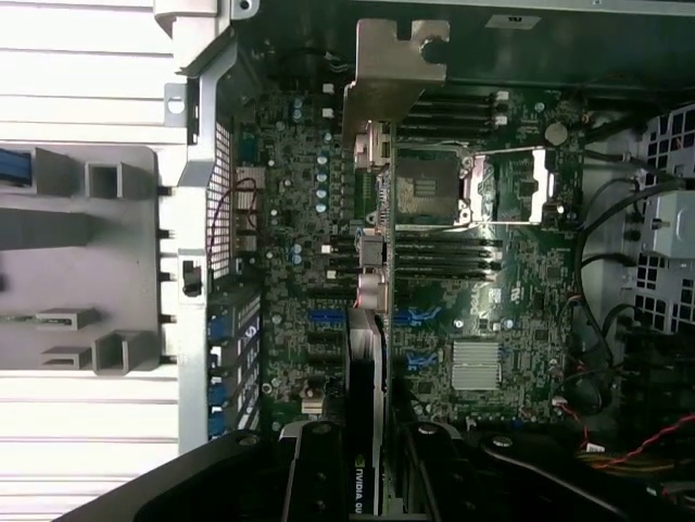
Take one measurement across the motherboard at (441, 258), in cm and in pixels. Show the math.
Real span ≈ 28.5 cm
Opposite edges: (257, 261), (571, 257)
Apparent span = sqrt((571 - 257)^2 + (261 - 257)^2) = 314 px
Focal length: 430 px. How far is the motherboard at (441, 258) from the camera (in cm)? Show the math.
Depth = focal length * real span / apparent span = 430 * 28.5 / 314 = 39.0 cm
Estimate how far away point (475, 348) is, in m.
0.387
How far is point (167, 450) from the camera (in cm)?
41.1
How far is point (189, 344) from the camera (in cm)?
23.4
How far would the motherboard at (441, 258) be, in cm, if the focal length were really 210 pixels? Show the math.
Depth = focal length * real span / apparent span = 210 * 28.5 / 314 = 19.1 cm
